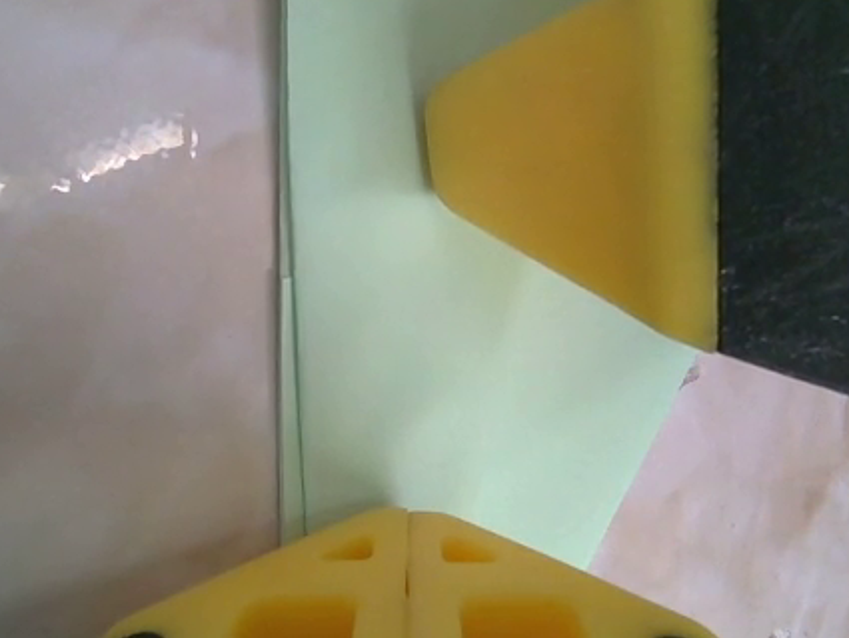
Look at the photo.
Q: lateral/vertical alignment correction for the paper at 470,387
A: 8 millimetres right; 12 millimetres up
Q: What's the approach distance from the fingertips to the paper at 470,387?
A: 17 millimetres
